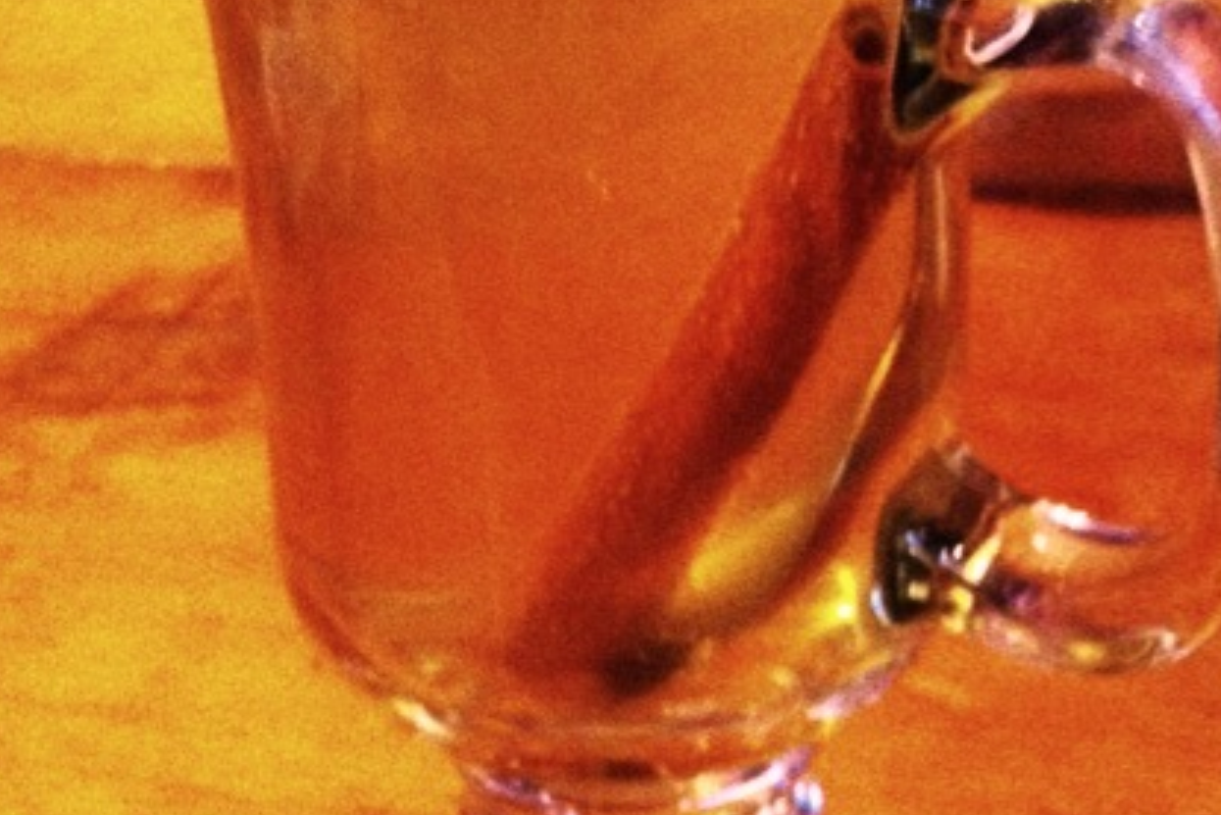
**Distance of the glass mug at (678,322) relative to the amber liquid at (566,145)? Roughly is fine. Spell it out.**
Two centimetres

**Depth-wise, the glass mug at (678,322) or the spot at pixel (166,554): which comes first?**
The glass mug at (678,322)

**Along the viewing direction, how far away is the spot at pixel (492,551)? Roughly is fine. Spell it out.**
Twenty-eight centimetres

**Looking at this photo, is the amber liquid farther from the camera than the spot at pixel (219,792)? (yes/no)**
No

